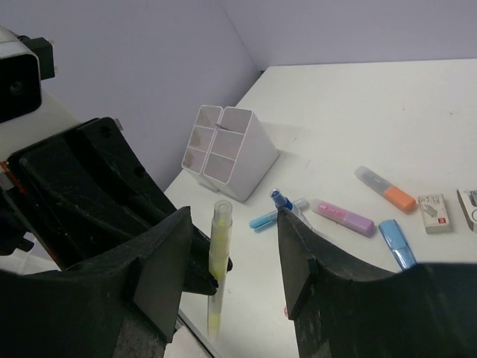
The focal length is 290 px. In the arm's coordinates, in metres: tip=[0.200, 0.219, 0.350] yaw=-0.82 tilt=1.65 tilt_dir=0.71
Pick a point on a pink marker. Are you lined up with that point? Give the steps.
Pink marker: pixel (345, 218)
Spot straight below the gripper: (233, 214)
Gap right in the picture ≈ 0.007 m
Gap up in the picture ≈ 0.198 m
Picture right, in the arm's axes = (cos(yaw), sin(yaw)) = (cos(-0.82), sin(-0.82)) = (0.682, -0.731)
Picture up, in the arm's axes = (-sin(yaw), cos(yaw)) = (0.731, 0.682)
Move = gap right · picture right + gap up · picture up = 0.007 · (0.682, -0.731) + 0.198 · (0.731, 0.682) = (0.150, 0.130) m
Target = tip + move = (0.200, 0.219) + (0.150, 0.130) = (0.350, 0.349) m
Length of the move = √(0.150² + 0.130²) = 0.198 m
Lined up (within 0.02 m)? 0.198 ≥ 0.02, so no
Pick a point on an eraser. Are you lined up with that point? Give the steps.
Eraser: pixel (431, 204)
Spot straight below the gripper: (233, 214)
Gap right in the picture ≈ 0.126 m
Gap up in the picture ≈ 0.178 m
Picture right, in the arm's axes = (cos(yaw), sin(yaw)) = (cos(-0.82), sin(-0.82)) = (0.682, -0.731)
Picture up, in the arm's axes = (-sin(yaw), cos(yaw)) = (0.731, 0.682)
Move = gap right · picture right + gap up · picture up = 0.126 · (0.682, -0.731) + 0.178 · (0.731, 0.682) = (0.216, 0.029) m
Target = tip + move = (0.200, 0.219) + (0.216, 0.029) = (0.416, 0.248) m
Length of the move = √(0.216² + 0.029²) = 0.218 m
Lined up (within 0.02 m)? 0.218 ≥ 0.02, so no
